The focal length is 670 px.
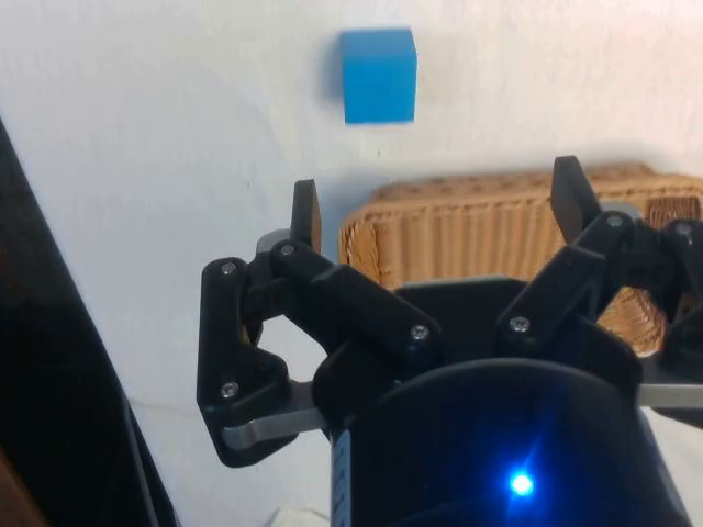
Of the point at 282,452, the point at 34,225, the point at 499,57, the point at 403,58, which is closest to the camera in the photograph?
the point at 403,58

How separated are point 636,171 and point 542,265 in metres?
0.117

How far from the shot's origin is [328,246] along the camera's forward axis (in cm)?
60.5

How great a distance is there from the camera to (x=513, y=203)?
0.504m

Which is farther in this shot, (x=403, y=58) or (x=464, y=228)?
(x=464, y=228)

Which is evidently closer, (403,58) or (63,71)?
(403,58)

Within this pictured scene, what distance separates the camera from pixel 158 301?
643 mm

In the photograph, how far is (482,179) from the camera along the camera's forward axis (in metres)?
0.550

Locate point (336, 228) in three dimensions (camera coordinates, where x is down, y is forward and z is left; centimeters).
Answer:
(-4.2, 59.3, 1.5)

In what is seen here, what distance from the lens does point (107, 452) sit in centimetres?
141.4

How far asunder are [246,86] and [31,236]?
3.774ft

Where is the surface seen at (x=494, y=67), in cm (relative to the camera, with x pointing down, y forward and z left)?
(-15.6, 50.4, -10.6)

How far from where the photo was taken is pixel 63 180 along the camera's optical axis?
557mm

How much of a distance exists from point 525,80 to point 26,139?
1.286 feet

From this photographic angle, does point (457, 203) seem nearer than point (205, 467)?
Yes

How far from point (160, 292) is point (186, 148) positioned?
0.160 meters

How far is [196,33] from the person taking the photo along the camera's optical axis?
48.2 cm

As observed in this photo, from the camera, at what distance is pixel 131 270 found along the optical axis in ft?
2.031

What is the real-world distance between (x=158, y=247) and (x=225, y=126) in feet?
0.458

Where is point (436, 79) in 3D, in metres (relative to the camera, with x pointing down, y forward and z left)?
(-0.149, 0.508, -0.063)

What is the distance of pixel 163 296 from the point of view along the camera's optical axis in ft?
2.100

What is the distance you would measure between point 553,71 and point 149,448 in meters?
0.597

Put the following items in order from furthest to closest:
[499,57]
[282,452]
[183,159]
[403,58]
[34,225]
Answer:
[34,225], [282,452], [183,159], [499,57], [403,58]
